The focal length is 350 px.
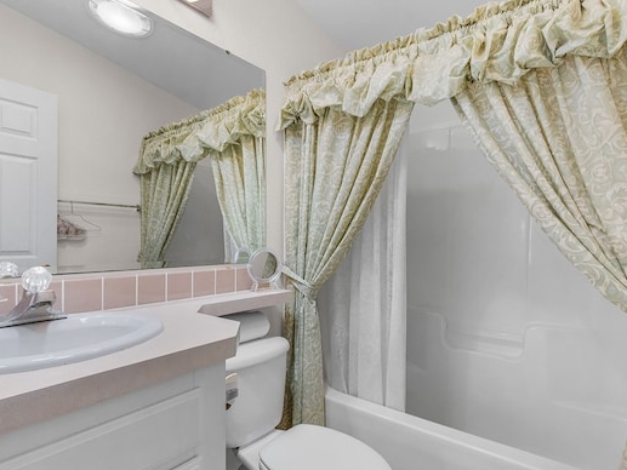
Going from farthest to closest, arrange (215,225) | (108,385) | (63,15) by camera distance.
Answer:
1. (215,225)
2. (63,15)
3. (108,385)

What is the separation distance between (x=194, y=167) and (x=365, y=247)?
839 mm

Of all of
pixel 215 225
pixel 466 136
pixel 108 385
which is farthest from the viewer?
pixel 466 136

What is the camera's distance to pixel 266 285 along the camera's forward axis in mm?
1672

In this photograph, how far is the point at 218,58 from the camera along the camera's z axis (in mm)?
1509

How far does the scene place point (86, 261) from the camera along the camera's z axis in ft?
3.56

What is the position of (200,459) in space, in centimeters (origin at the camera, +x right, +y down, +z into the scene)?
(-24, 48, 74)

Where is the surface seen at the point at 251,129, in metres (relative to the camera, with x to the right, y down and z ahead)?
(-0.29, -0.49, 1.64)

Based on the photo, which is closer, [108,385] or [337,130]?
[108,385]

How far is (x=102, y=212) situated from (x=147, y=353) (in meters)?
0.68

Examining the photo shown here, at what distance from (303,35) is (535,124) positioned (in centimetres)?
129

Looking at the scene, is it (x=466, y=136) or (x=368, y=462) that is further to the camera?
(x=466, y=136)

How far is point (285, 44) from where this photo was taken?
71.5 inches

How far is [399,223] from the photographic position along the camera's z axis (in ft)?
5.11

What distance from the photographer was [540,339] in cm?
189

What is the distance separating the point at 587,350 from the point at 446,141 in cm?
130

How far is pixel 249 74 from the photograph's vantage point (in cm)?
164

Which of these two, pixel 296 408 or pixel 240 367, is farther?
pixel 296 408

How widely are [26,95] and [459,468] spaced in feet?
5.94

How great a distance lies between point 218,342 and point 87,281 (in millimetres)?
578

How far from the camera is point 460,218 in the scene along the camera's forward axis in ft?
7.01

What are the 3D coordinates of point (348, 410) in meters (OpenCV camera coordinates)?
(0.15, 0.77, 1.55)

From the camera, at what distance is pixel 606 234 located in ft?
3.55
